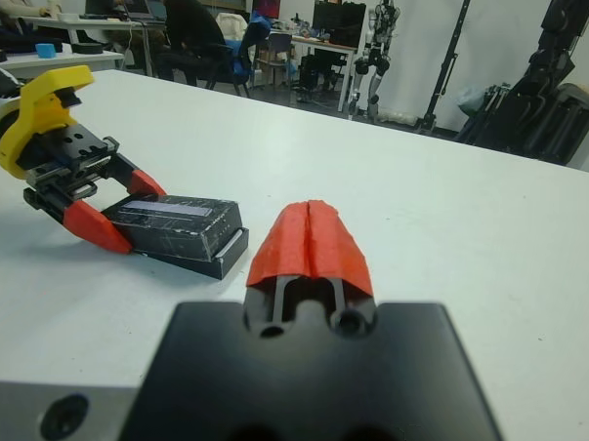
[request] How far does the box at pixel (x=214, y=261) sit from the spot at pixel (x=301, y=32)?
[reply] I'd say 4.08 metres.
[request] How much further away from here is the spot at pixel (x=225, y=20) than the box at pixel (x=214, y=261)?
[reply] Looks like 3.20 metres.
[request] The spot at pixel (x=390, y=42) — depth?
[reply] About 2.78 metres.
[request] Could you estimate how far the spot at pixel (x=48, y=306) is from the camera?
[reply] Its depth is about 0.20 metres.
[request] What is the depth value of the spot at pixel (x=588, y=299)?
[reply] The camera is 0.26 metres from the spot at pixel (x=588, y=299).
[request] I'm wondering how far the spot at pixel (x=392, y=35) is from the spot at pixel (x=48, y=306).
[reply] Just about 3.33 metres.
